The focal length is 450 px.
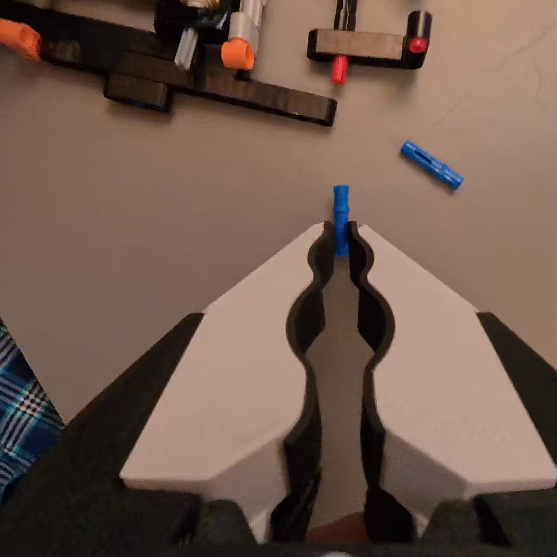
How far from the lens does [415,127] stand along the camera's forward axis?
0.152 meters

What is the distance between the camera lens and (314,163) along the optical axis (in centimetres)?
15.9

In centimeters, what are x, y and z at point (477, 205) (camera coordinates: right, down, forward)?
(7.0, -2.6, 14.9)

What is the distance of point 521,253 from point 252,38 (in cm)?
11.6

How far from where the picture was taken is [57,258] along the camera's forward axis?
17.7cm

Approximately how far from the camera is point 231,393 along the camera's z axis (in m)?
0.078

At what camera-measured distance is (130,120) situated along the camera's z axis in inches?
6.72

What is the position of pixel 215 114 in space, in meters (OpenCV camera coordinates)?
(-0.021, -0.059, 0.165)

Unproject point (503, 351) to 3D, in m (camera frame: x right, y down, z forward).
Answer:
(0.043, 0.014, 0.080)

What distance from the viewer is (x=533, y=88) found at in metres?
0.144

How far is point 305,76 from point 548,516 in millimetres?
148

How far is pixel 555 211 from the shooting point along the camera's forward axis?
144 millimetres

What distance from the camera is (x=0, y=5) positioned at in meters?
0.168

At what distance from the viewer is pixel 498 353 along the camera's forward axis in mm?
80
